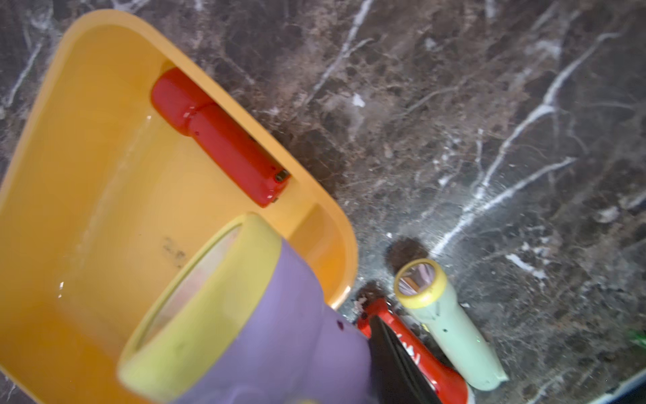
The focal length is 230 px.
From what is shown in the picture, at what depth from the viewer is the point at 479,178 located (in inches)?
8.01

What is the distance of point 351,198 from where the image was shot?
21.1cm

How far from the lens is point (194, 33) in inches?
7.86

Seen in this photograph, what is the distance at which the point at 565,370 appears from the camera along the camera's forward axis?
22.5 centimetres

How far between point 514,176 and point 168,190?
32.6 centimetres

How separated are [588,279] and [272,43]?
0.351m

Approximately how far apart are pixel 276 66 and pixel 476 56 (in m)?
0.170

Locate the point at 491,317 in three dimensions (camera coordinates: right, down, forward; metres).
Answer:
(0.164, 0.109, 0.223)

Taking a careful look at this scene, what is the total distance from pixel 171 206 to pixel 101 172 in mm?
75

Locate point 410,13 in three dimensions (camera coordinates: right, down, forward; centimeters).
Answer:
(7.1, -14.3, 18.7)

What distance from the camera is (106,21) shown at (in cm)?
15.3

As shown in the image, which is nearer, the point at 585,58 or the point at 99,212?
the point at 585,58

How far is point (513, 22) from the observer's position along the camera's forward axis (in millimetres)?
183

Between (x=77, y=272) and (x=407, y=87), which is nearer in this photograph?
(x=407, y=87)

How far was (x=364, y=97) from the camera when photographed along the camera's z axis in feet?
0.647

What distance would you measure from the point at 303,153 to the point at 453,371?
25.2cm

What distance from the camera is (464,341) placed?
0.214 m

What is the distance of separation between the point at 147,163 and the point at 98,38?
0.096 metres

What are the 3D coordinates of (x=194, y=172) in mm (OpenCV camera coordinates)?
(-128, -24, 220)

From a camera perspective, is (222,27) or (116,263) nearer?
(222,27)

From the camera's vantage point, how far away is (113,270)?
0.807 ft
